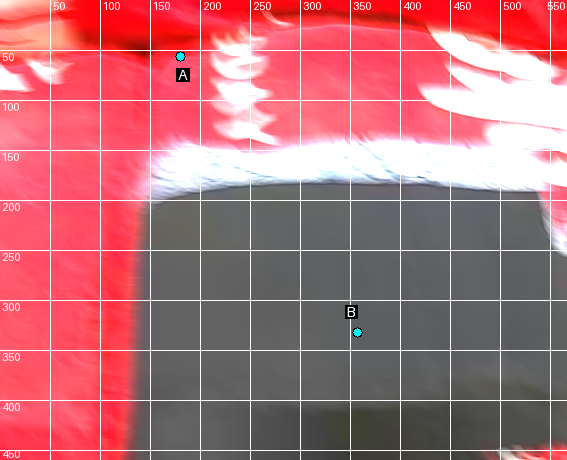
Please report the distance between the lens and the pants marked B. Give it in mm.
239 millimeters
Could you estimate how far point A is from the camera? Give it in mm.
440 millimeters
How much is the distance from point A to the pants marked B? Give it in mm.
323 millimeters
